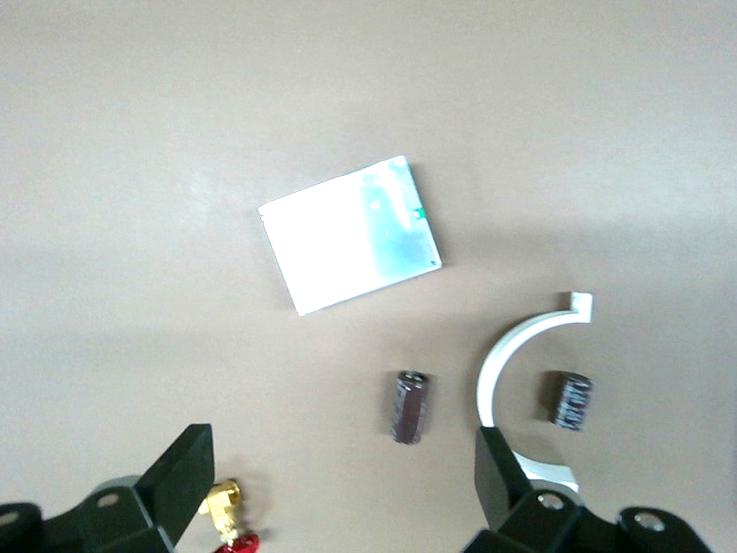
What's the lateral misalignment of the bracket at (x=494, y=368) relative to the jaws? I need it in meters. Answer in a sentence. To line the gripper up with the bracket at (x=494, y=368), it needs to move 0.120 m to the right.
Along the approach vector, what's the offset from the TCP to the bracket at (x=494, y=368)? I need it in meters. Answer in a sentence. The along-axis distance from the fingertips to the bracket at (x=494, y=368) works out to 0.235 m.
